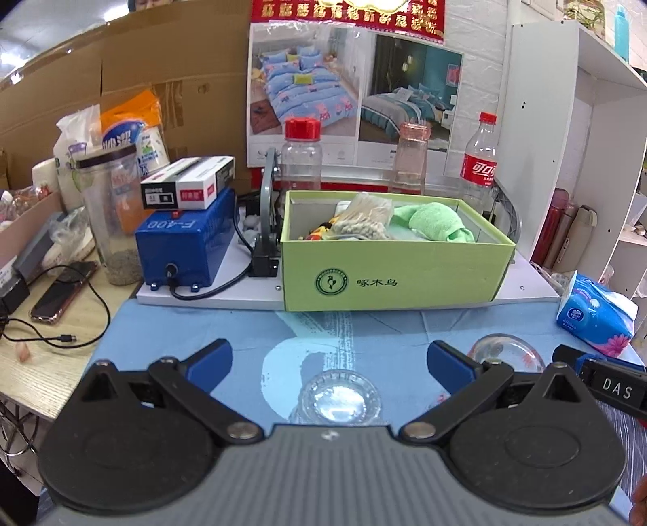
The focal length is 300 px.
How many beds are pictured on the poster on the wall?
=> Two beds are pictured on the poster.
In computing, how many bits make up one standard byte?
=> Eight bits.
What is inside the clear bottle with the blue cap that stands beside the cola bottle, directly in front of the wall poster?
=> Its cap is red, and it appears empty.
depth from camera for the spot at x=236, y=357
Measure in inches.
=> 11.3 inches
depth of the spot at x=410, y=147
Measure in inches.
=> 17.1 inches
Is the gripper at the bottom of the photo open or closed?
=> The gripper is open.
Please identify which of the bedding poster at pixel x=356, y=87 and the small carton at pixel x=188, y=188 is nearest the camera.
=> The small carton
